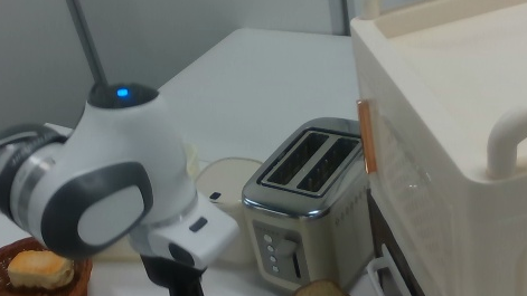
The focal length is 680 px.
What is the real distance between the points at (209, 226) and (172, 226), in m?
0.038
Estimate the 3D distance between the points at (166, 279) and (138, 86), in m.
0.220
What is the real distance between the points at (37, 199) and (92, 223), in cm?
5.4
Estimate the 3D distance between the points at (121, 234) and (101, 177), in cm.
6.1
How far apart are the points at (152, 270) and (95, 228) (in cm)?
14.7
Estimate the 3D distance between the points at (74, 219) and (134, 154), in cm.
8.4
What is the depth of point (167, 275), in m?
0.741
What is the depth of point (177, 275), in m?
0.741
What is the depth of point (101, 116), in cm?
62.8
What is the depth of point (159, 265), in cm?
73.3
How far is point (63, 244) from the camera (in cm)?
61.5
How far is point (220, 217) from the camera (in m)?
0.706
